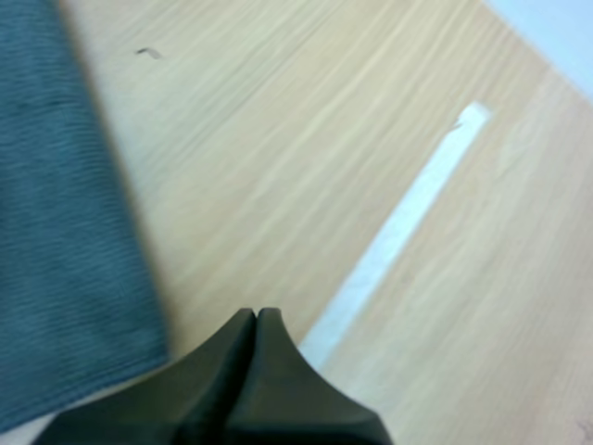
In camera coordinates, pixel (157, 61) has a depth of 14.4 centimeters.
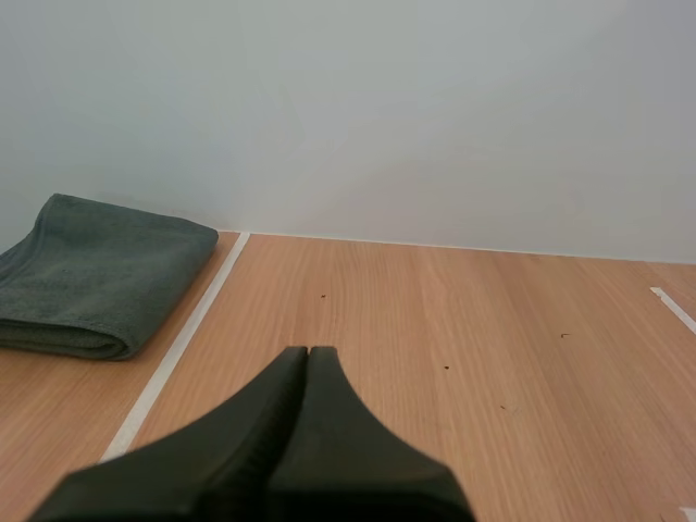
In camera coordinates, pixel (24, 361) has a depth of 30.6 centimeters.
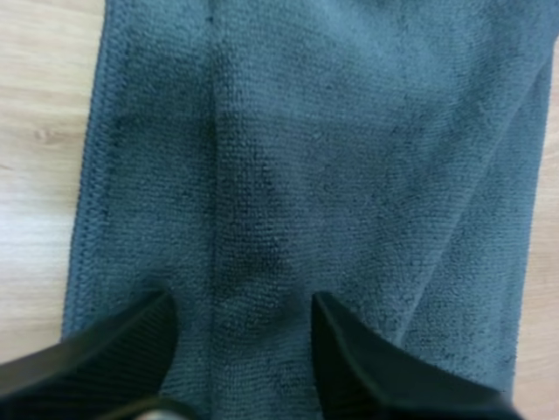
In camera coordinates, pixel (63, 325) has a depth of 11.1 centimeters.
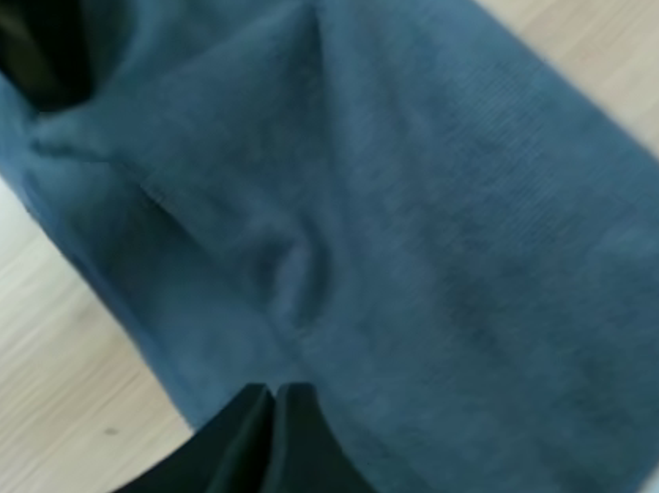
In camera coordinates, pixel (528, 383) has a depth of 21.6 centimeters.
